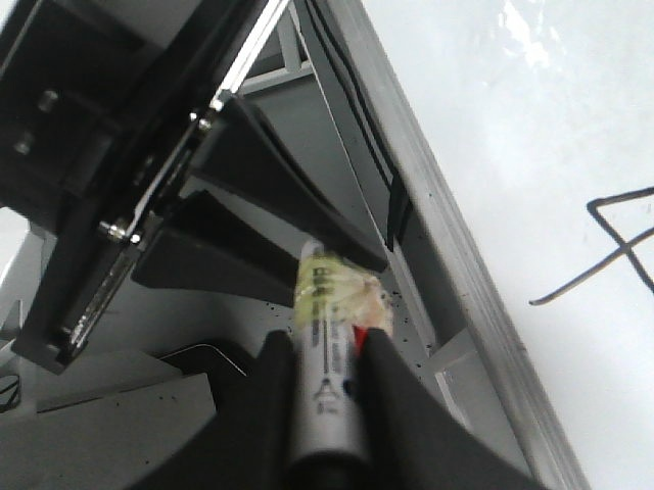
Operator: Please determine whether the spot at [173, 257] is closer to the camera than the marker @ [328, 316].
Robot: No.
